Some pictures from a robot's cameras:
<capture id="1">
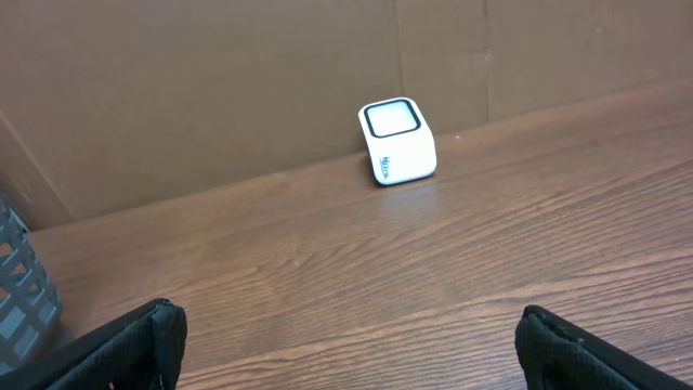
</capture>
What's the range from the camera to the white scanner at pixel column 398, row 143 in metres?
0.481 m.
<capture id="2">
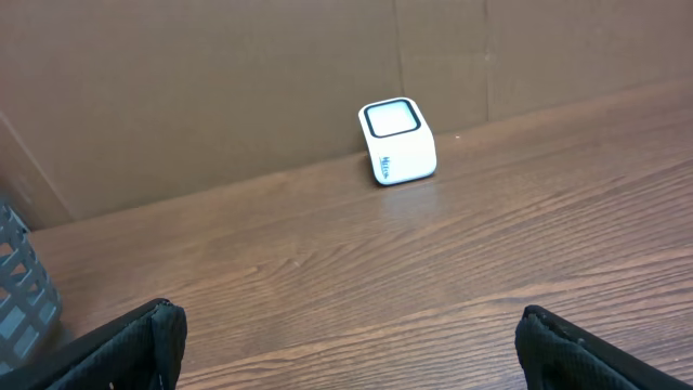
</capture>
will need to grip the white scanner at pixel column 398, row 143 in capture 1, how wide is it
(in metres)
0.089 m.
